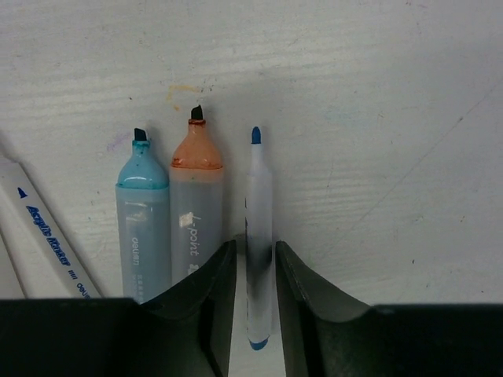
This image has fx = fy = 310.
The real width of the slim uncapped white pen at <259, 228> is roughly 0.013m.
